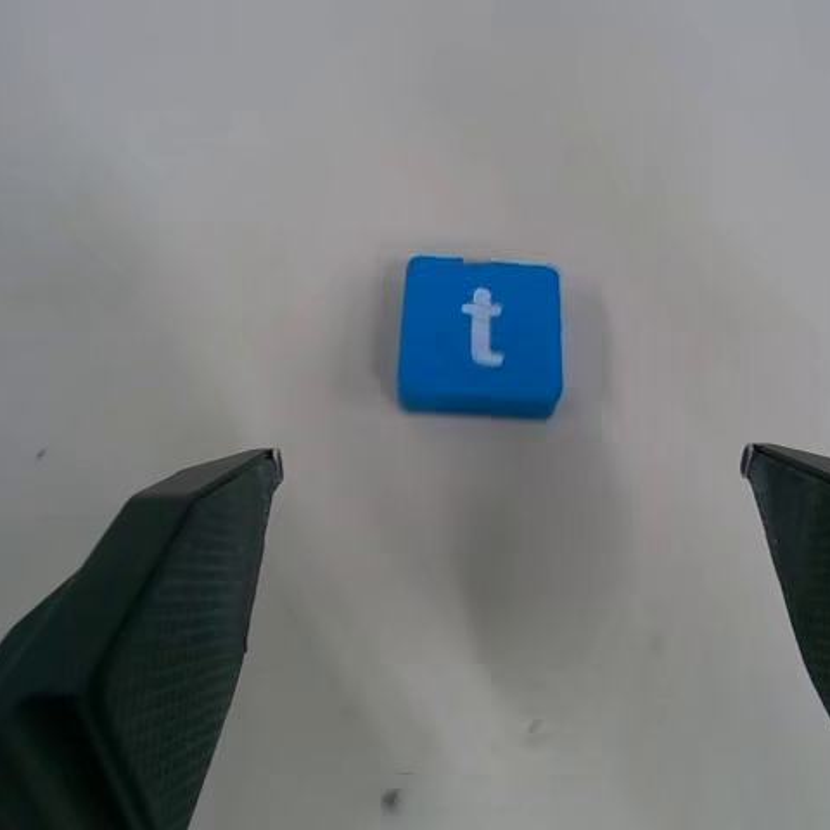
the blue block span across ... 3.1 cm
